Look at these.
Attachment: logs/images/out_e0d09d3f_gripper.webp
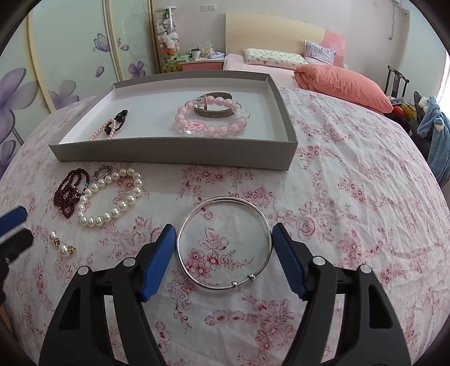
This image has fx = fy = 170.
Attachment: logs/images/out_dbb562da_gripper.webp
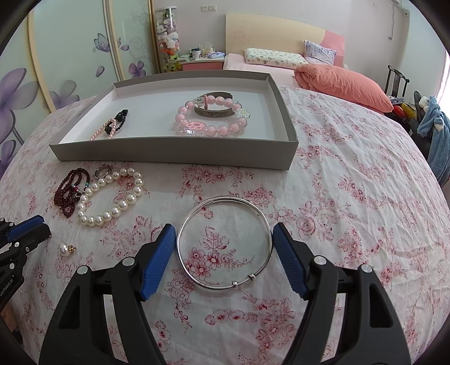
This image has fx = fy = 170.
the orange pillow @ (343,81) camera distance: 76.1 cm.
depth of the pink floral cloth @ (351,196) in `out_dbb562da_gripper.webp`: 13.9 cm.
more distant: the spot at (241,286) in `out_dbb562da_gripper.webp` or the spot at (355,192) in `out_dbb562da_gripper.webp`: The spot at (355,192) in `out_dbb562da_gripper.webp`.
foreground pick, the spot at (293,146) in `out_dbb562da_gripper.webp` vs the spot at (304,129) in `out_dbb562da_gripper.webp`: The spot at (293,146) in `out_dbb562da_gripper.webp`.
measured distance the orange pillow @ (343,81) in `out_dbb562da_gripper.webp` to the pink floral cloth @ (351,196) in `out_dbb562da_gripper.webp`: 108.7 cm.
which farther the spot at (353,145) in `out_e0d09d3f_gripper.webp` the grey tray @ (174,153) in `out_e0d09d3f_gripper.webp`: The spot at (353,145) in `out_e0d09d3f_gripper.webp`.
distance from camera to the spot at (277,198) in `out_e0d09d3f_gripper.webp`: 14.1 cm.
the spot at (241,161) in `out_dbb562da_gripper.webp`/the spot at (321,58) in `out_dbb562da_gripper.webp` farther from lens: The spot at (321,58) in `out_dbb562da_gripper.webp`.
